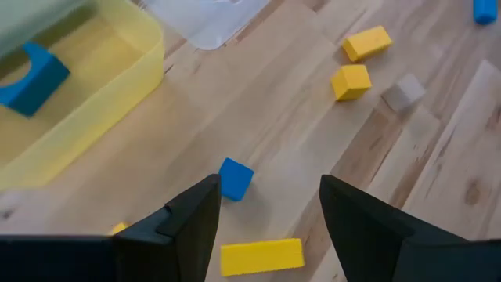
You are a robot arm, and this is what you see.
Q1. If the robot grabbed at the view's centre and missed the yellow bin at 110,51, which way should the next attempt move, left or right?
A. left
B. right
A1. A

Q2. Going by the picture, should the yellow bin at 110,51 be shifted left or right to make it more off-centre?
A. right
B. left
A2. B

